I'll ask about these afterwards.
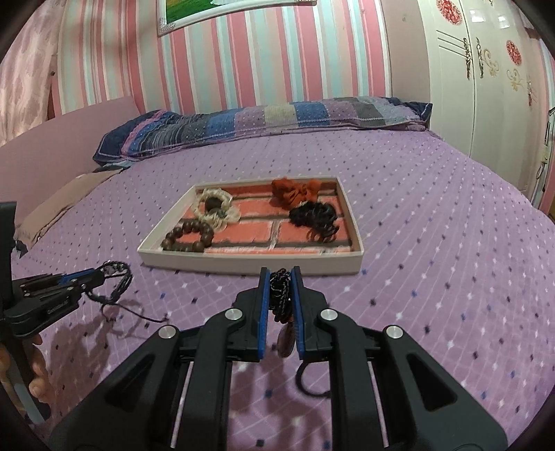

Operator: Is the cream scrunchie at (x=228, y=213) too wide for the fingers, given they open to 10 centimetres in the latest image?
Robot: No
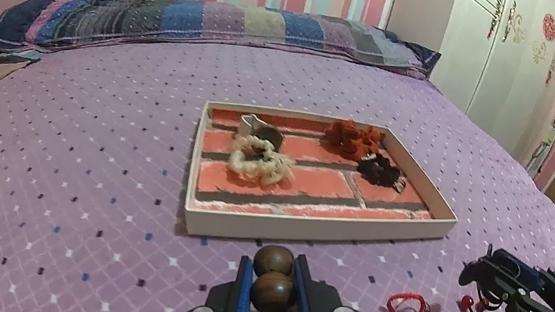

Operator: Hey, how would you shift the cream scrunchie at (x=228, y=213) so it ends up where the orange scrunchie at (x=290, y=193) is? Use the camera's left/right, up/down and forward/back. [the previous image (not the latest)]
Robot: Right: 11.2 centimetres / up: 3.8 centimetres / forward: 0.8 centimetres
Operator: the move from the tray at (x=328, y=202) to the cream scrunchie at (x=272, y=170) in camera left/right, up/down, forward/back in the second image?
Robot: Left: 6.9 centimetres / up: 3.8 centimetres / back: 1.1 centimetres
